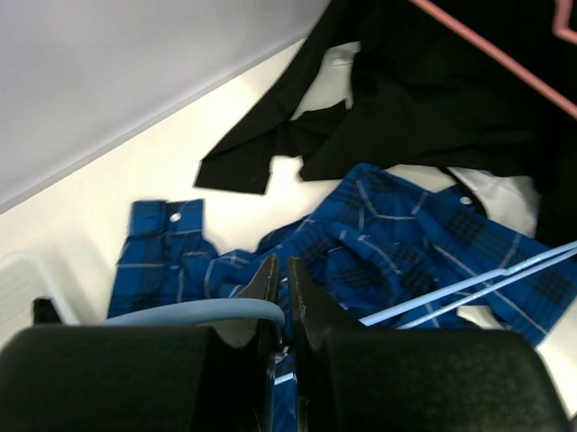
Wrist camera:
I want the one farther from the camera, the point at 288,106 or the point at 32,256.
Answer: the point at 288,106
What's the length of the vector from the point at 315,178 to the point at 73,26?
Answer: 14.9 inches
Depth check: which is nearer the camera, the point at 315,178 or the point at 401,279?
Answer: the point at 401,279
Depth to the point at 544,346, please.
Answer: 17.7 inches
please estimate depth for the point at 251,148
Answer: 22.7 inches
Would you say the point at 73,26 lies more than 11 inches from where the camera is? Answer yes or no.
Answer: yes
